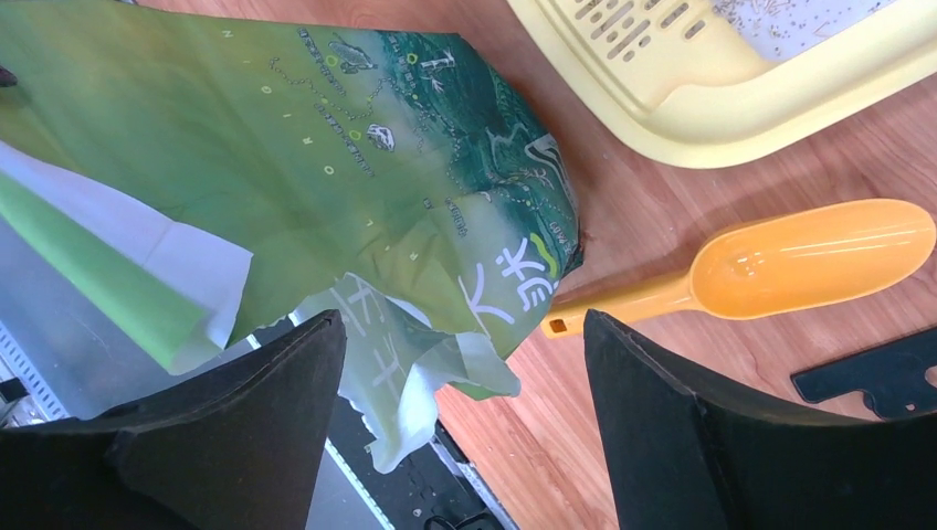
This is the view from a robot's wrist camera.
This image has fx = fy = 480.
As the camera sees it, are both 'the gripper isn't right of the litter box lip' and 'the litter box lip isn't left of the gripper' true? Yes.
If the camera had to face away from the litter box lip, which way would it rotate, left or right? Left.
